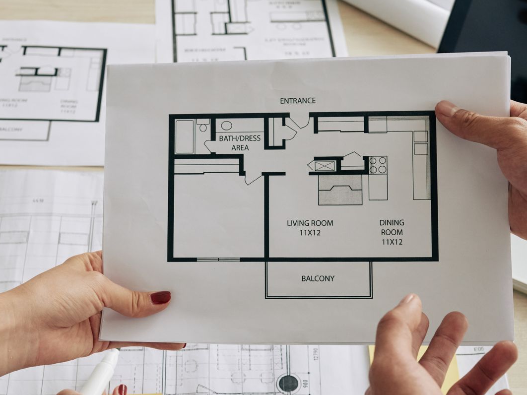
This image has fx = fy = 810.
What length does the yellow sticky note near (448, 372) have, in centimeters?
Roughly 7.2 centimeters

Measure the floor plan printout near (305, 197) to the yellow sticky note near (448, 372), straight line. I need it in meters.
Roughly 0.180 meters

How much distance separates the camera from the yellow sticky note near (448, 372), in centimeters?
Roughly 61.2 centimeters

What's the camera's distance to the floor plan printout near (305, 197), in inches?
Roughly 21.8 inches

